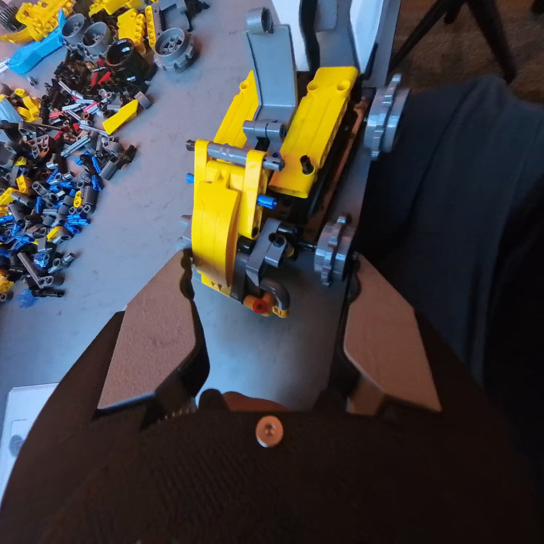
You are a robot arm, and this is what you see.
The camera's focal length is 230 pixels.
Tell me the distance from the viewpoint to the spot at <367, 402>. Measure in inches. 2.6 inches
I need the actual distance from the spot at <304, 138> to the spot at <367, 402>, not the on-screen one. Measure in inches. 4.7 inches
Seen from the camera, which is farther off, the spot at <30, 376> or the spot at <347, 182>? the spot at <30, 376>
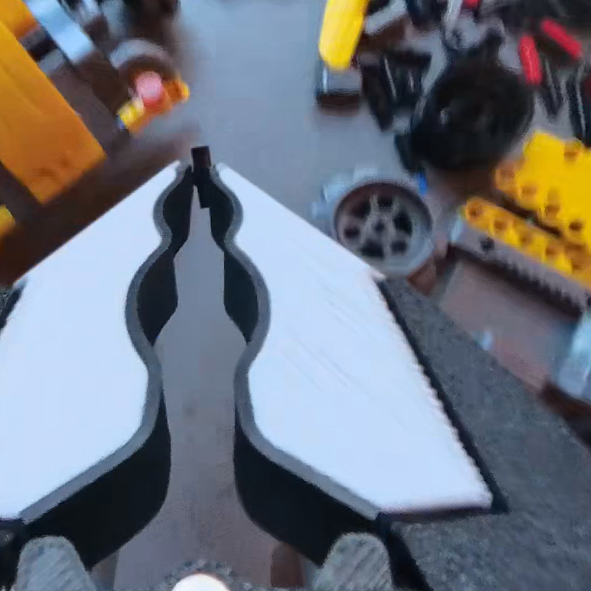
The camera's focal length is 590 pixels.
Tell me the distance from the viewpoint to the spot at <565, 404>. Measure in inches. 7.2 inches
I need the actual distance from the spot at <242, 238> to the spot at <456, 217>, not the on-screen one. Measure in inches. 4.0 inches
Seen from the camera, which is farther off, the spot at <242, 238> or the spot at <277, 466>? the spot at <242, 238>
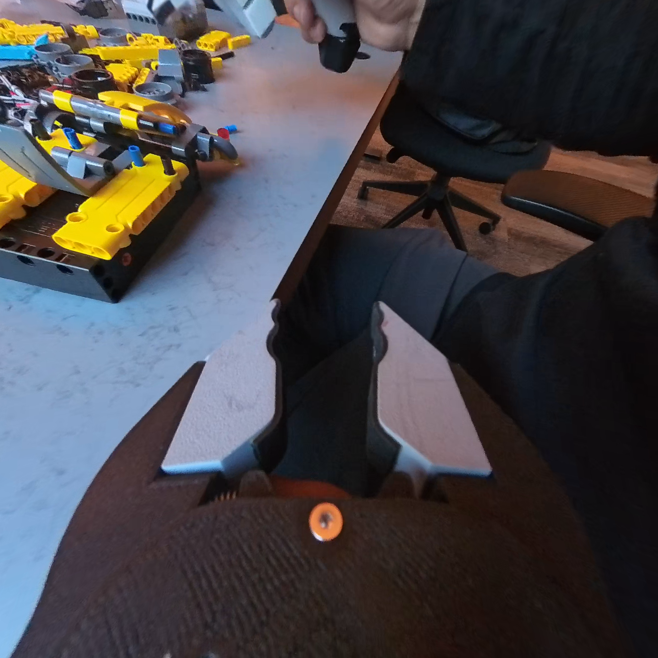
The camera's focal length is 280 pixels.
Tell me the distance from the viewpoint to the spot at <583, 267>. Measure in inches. 6.6 inches
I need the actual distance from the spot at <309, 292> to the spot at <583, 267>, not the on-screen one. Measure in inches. 9.0 inches
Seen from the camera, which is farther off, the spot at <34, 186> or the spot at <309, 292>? the spot at <309, 292>
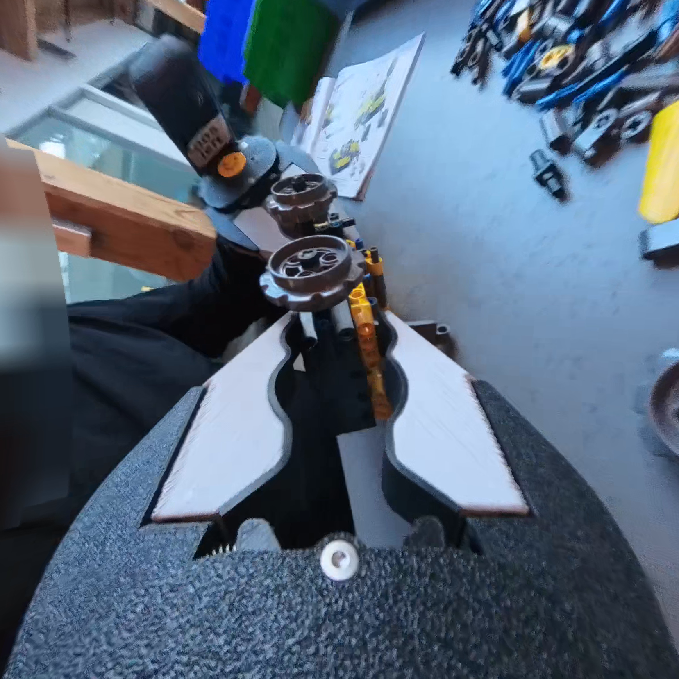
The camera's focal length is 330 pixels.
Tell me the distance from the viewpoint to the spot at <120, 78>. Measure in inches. 186.0 inches
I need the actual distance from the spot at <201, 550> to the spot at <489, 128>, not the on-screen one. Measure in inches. 8.6 inches
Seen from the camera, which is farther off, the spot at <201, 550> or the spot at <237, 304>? the spot at <237, 304>
